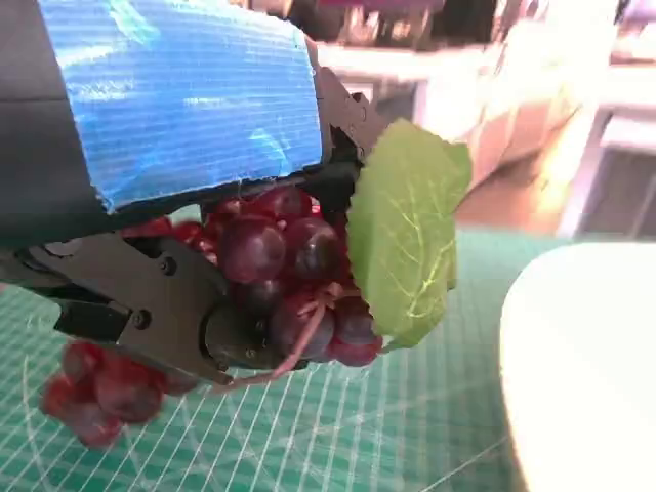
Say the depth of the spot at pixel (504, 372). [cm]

About 13.8 cm

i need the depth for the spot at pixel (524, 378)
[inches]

About 5.5 in

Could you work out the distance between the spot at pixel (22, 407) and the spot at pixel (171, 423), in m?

About 0.074 m

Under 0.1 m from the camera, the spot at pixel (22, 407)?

No

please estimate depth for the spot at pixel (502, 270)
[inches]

About 12.0 in

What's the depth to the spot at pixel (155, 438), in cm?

About 17.6 cm

